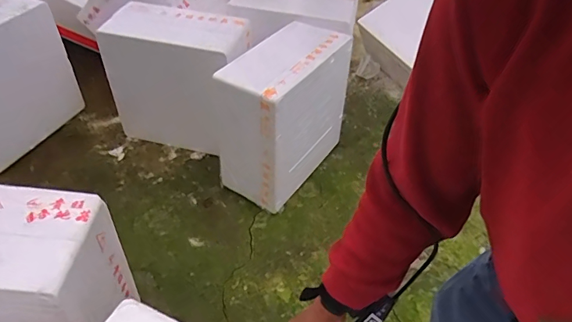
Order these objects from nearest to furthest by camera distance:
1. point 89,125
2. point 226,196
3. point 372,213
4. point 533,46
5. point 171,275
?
point 533,46 < point 372,213 < point 171,275 < point 226,196 < point 89,125

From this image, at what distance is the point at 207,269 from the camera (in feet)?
4.519

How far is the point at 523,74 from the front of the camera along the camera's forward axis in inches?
9.14

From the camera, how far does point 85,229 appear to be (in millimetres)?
879

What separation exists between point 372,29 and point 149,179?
4.003 ft

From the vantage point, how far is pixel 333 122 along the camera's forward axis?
64.99 inches

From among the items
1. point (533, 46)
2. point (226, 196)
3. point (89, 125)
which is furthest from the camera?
point (89, 125)

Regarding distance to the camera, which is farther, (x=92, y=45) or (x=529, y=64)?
(x=92, y=45)

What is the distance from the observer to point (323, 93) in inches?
57.30

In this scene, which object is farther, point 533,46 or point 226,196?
point 226,196

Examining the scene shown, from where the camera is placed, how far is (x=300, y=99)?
132.8cm

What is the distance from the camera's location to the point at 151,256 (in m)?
1.416

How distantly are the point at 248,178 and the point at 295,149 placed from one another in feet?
0.752

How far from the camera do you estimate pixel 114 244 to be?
1.033 m

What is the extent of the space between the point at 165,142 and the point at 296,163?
1.944 ft

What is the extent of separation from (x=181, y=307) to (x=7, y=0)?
1256 millimetres

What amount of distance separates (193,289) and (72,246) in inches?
21.15

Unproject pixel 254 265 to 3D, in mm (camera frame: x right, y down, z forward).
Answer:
(-101, 332, 1394)

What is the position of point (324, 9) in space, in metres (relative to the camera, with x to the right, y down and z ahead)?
(0.143, -0.569, 1.648)

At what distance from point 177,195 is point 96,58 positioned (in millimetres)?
786

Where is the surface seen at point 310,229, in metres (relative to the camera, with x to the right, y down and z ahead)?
(0.084, 0.237, 1.519)

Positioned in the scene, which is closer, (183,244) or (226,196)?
(183,244)

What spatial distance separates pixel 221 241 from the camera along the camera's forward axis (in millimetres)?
1465
